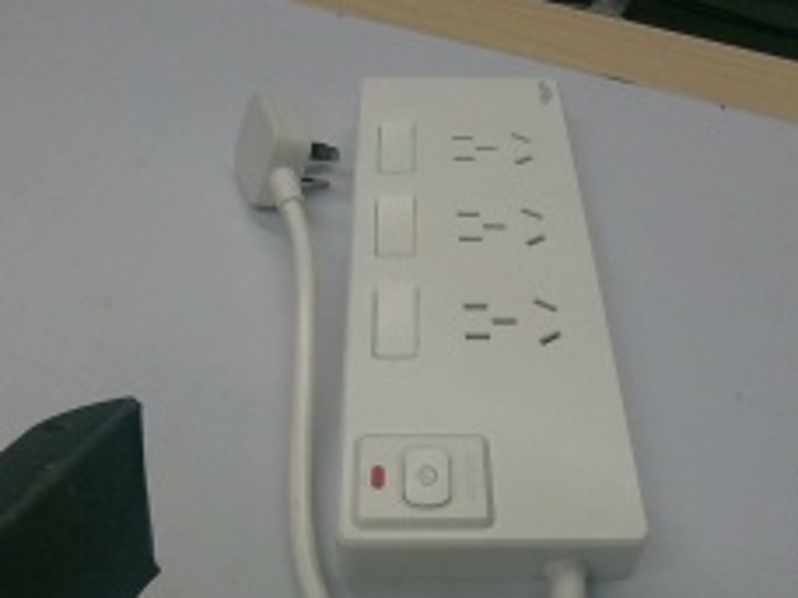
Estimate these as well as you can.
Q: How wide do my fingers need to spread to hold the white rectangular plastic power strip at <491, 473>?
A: 0.082 m
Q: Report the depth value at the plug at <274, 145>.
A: 0.287 m
